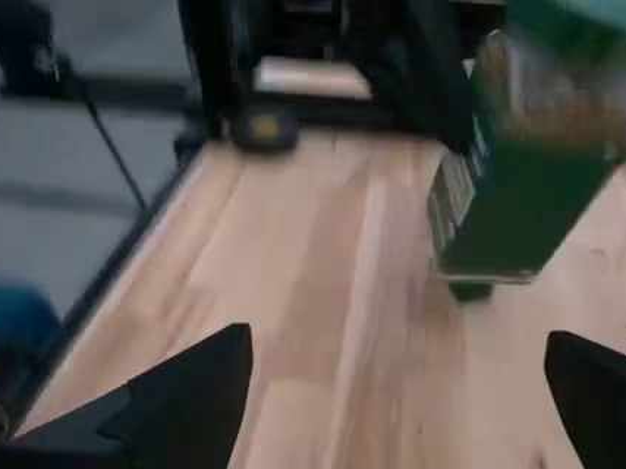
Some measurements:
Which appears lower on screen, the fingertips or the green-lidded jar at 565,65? the fingertips
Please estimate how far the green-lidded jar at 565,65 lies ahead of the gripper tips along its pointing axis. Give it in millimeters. roughly 37 millimetres
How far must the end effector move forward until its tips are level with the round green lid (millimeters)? roughly 32 millimetres
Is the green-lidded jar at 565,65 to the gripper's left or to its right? right
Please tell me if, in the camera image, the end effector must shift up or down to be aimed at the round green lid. up
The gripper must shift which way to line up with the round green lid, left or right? right
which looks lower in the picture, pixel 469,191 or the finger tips the finger tips
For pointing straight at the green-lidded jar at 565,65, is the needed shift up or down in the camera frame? up
